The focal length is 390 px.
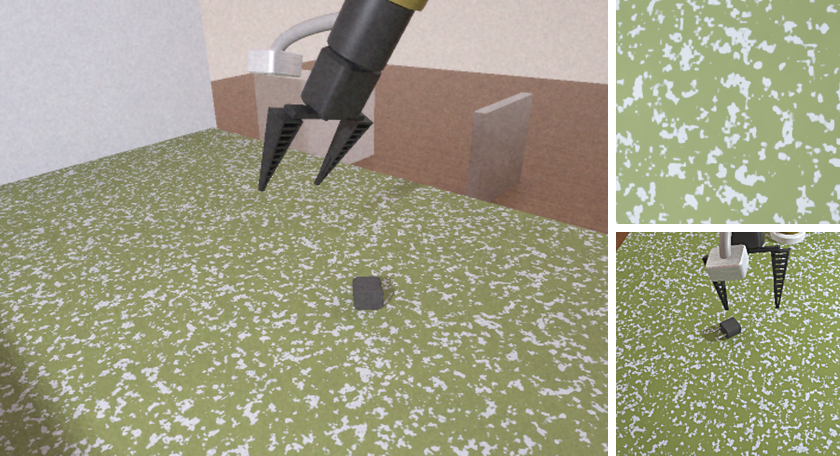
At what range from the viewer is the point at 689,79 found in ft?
0.86

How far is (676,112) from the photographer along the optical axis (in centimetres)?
26.6

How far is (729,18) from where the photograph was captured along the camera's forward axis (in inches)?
10.05

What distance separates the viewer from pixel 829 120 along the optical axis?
0.24m

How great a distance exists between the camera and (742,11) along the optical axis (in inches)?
9.96

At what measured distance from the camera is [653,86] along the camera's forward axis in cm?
27.0

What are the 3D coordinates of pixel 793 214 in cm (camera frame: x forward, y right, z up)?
(24.3, 4.2, -6.5)

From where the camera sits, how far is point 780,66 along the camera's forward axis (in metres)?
0.25

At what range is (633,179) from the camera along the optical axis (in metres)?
0.27

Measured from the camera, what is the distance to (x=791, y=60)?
0.800 feet
